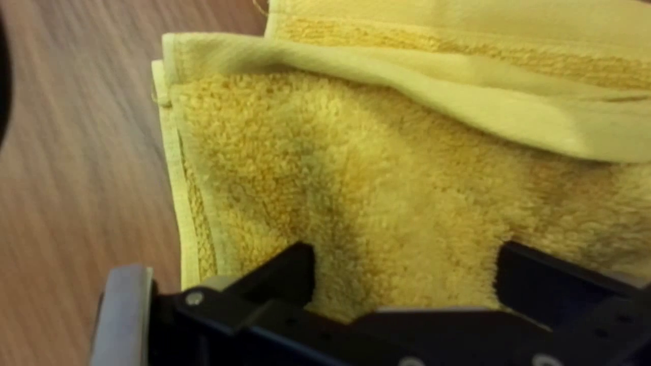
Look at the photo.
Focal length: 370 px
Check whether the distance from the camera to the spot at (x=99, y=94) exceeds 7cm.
Yes.
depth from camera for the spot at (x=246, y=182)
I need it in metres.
0.141m.
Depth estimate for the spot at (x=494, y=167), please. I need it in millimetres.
138mm.
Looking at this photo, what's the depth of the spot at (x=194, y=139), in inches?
5.5in.
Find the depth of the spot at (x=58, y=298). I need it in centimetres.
15.5cm.
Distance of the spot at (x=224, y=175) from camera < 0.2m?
Yes.
